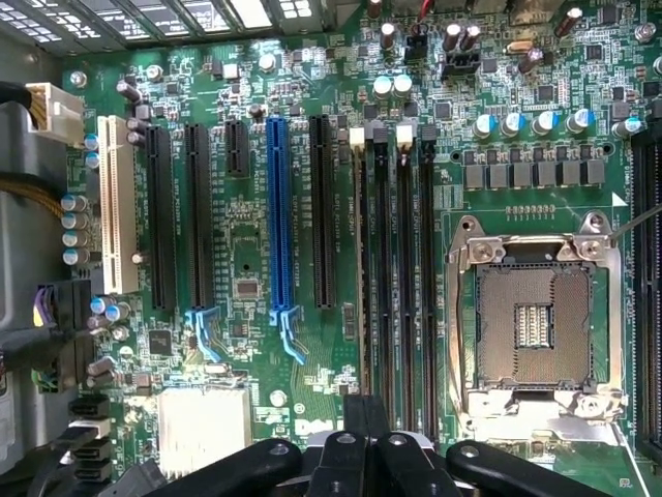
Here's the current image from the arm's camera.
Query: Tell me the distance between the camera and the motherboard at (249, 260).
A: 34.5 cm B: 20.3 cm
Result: B
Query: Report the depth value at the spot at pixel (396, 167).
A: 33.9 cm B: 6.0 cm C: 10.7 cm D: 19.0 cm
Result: D
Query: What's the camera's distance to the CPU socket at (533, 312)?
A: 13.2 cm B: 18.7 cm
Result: B
